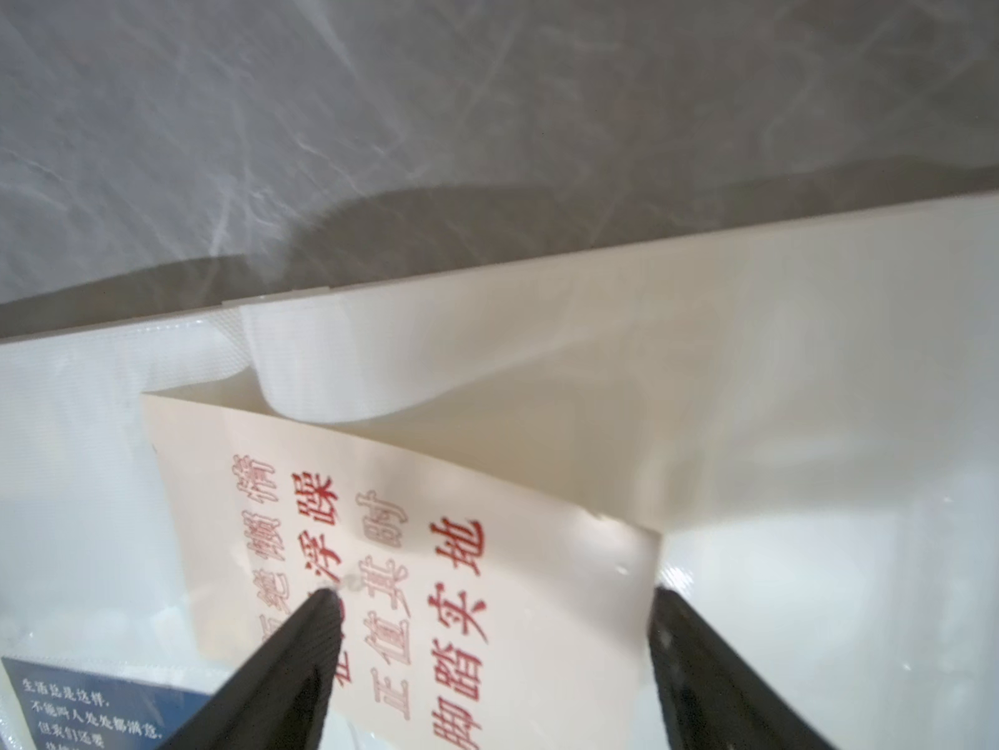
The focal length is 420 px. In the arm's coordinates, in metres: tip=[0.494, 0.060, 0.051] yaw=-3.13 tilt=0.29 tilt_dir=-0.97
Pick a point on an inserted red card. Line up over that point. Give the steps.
Inserted red card: at (492, 587)
Spot straight below the gripper: (496, 601)
Gap right in the image: about -0.001 m
Gap up in the image: about 0.003 m
Image right, in the arm's axes = (cos(yaw), sin(yaw)) = (cos(-3.13), sin(-3.13)) = (-1.000, -0.012)
Image up, in the arm's axes = (-sin(yaw), cos(yaw)) = (0.012, -1.000)
Move = gap right * image right + gap up * image up = -0.001 * (-1.000, -0.012) + 0.003 * (0.012, -1.000) = (0.001, -0.003) m
Goal = tip + move = (0.494, 0.060) + (0.001, -0.003) = (0.495, 0.057) m
Distance to move = sqrt(0.001^2 + (-0.003)^2) = 0.003 m
Already lined up (within 0.02 m)? 0.003 < 0.02, so yes
